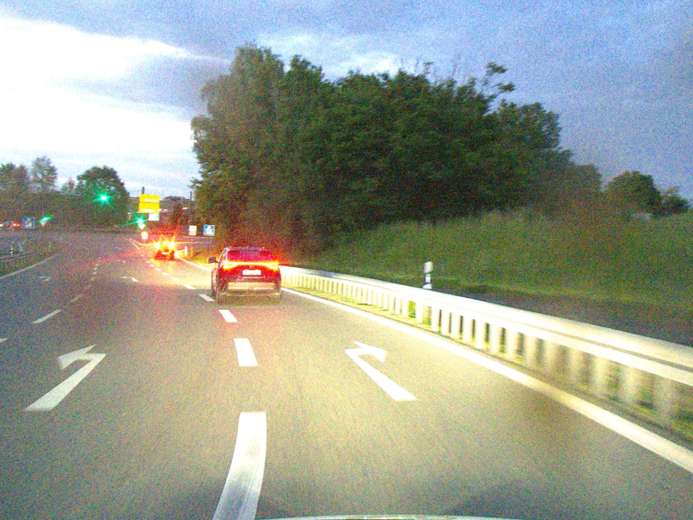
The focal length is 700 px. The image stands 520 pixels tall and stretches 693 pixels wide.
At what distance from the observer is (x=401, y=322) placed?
1560cm

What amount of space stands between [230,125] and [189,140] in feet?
27.8

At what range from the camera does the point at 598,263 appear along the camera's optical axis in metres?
12.1

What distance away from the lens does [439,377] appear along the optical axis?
876 centimetres

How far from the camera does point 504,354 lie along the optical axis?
1058cm

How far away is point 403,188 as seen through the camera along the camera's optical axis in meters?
35.0

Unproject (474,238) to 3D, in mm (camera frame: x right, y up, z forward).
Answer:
(3847, 617, 20980)

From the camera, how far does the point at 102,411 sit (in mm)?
6872

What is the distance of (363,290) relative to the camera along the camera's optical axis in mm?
24063

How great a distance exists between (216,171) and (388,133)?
1384 inches

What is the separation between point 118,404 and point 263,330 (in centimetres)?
701

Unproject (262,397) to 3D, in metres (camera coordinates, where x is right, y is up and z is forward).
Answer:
(-0.91, -1.42, 7.66)

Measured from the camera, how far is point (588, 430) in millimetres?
6092

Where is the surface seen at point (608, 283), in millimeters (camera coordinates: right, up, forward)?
(4156, -358, 10995)

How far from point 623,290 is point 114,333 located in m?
9.03

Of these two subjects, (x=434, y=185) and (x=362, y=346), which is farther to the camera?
(x=434, y=185)

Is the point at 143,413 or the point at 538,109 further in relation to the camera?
the point at 538,109

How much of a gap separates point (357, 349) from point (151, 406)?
4759 mm

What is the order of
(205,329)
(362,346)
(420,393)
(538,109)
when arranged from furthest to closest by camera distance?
(538,109) > (205,329) > (362,346) > (420,393)

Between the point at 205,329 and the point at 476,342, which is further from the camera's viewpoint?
the point at 205,329

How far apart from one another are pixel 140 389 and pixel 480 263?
9.99m

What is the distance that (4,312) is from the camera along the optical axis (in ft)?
57.1

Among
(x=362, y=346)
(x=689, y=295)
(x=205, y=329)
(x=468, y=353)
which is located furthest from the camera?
(x=205, y=329)
